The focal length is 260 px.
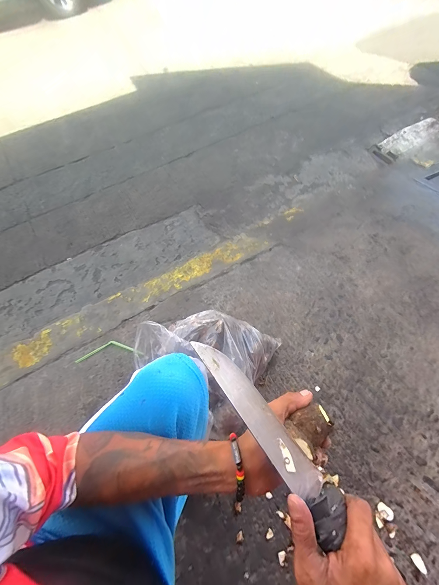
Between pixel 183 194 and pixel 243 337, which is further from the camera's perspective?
pixel 183 194

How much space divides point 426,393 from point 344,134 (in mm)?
1622

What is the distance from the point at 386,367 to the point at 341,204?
69.3cm

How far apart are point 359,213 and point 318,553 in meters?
1.140

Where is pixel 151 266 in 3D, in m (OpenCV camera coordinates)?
(-0.352, -0.138, 1.336)

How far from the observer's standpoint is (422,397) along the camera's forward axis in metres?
0.694

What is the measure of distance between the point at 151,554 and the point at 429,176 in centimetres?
159.1

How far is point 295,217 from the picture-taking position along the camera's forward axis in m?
1.082

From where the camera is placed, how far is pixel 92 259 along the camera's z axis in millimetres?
1376

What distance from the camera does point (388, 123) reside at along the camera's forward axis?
169.1cm

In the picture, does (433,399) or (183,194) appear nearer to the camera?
(433,399)

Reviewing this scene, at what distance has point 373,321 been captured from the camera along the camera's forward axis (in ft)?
2.724

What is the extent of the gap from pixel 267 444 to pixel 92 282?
1.291m

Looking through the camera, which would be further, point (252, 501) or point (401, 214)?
point (401, 214)

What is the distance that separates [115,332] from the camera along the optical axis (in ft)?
2.920

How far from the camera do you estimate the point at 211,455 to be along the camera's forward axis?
0.283m

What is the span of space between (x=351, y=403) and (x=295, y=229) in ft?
2.174

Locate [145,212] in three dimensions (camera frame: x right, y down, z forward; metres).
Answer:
(-0.438, -0.477, 1.522)

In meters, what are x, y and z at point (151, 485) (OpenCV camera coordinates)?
(-0.074, 0.211, 0.279)

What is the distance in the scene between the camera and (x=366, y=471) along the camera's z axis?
0.628 metres

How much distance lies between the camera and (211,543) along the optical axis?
57.6cm

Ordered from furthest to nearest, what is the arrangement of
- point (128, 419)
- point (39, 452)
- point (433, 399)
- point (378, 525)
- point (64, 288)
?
point (64, 288) > point (433, 399) > point (378, 525) > point (128, 419) > point (39, 452)

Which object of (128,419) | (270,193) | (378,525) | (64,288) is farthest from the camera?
(270,193)
